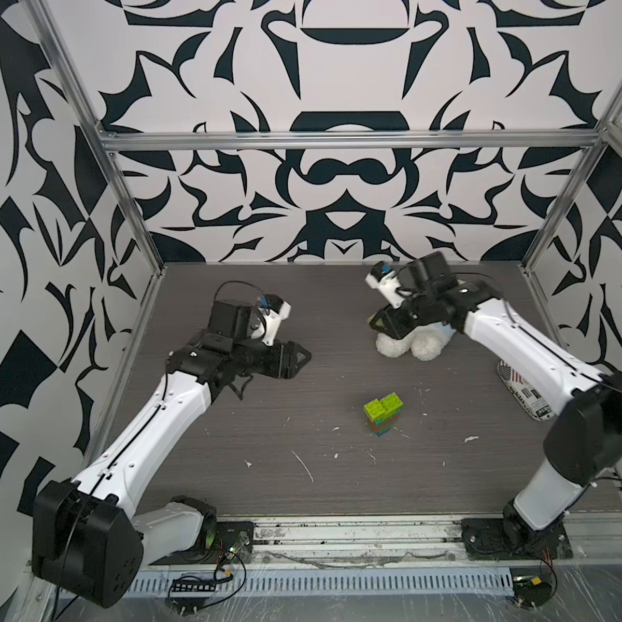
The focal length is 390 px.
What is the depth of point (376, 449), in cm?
87.4
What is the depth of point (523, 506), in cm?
64.6
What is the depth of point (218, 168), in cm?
101.9
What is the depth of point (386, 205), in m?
1.118
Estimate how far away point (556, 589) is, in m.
0.703
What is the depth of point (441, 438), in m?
0.888
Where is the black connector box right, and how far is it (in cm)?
(529, 593), 72.8 cm
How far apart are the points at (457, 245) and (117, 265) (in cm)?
99.0
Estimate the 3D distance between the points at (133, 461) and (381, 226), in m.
0.919
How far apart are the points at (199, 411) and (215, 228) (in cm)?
76.1
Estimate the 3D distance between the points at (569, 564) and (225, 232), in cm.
112.2
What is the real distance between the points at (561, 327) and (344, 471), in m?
0.759
